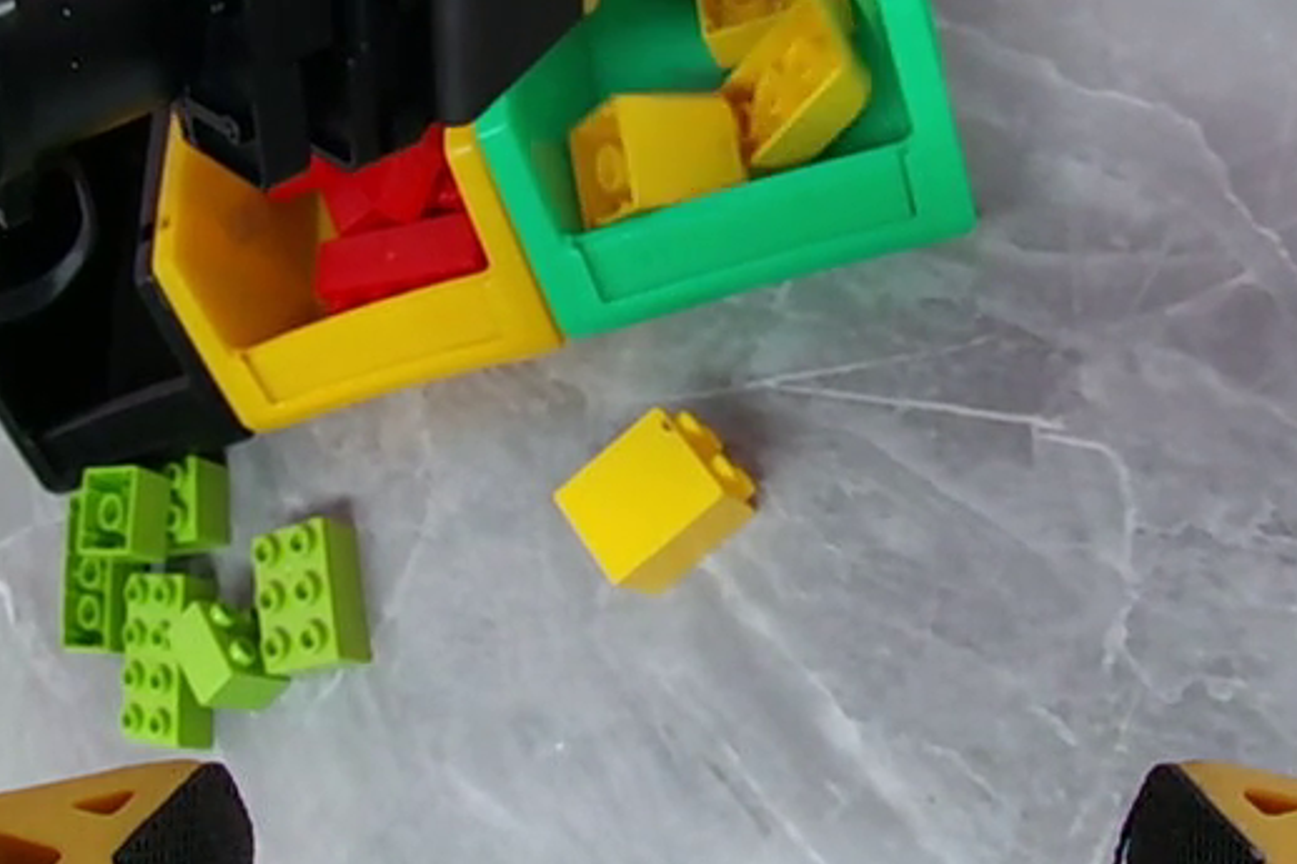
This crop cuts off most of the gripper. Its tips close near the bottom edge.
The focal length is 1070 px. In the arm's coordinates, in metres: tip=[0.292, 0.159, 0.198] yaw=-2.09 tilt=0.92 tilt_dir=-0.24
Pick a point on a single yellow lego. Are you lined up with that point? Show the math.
Single yellow lego: pixel (657, 497)
Going straight down, the gripper lands at: (935, 762)
Offset right in the image: about -0.065 m
Offset up in the image: about 0.073 m
Image right, in the arm's axes = (cos(yaw), sin(yaw)) = (cos(-2.09), sin(-2.09)) = (-0.496, -0.868)
Image up, in the arm's axes = (-sin(yaw), cos(yaw)) = (0.868, -0.496)
Move = offset right * image right + offset up * image up = -0.065 * (-0.496, -0.868) + 0.073 * (0.868, -0.496) = (0.096, 0.020) m
Goal = tip + move = (0.292, 0.159) + (0.096, 0.020) = (0.388, 0.179) m
Length of the move = sqrt(0.096^2 + 0.020^2) = 0.098 m
Lined up (within 0.02 m)? 0.098 >= 0.02, so no
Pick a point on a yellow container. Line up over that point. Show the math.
Yellow container: pixel (366, 321)
Going straight down, the gripper lands at: (935, 762)
Offset right in the image: about -0.154 m
Offset up in the image: about 0.130 m
Image right, in the arm's axes = (cos(yaw), sin(yaw)) = (cos(-2.09), sin(-2.09)) = (-0.496, -0.868)
Image up, in the arm's axes = (-sin(yaw), cos(yaw)) = (0.868, -0.496)
Move = offset right * image right + offset up * image up = -0.154 * (-0.496, -0.868) + 0.130 * (0.868, -0.496) = (0.189, 0.069) m
Goal = tip + move = (0.292, 0.159) + (0.189, 0.069) = (0.481, 0.228) m
Length of the move = sqrt(0.189^2 + 0.069^2) = 0.201 m
Lined up before the move (within 0.02 m)? 0.201 >= 0.02, so no
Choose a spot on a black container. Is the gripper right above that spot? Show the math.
Black container: pixel (88, 359)
Going straight down, the gripper lands at: (935, 762)
Offset right in the image: about -0.331 m
Offset up in the image: about 0.148 m
Image right, in the arm's axes = (cos(yaw), sin(yaw)) = (cos(-2.09), sin(-2.09)) = (-0.496, -0.868)
Image up, in the arm's axes = (-sin(yaw), cos(yaw)) = (0.868, -0.496)
Move = offset right * image right + offset up * image up = -0.331 * (-0.496, -0.868) + 0.148 * (0.868, -0.496) = (0.293, 0.214) m
Goal = tip + move = (0.292, 0.159) + (0.293, 0.214) = (0.585, 0.373) m
Length of the move = sqrt(0.293^2 + 0.214^2) = 0.363 m
Lined up (within 0.02 m)? 0.363 >= 0.02, so no
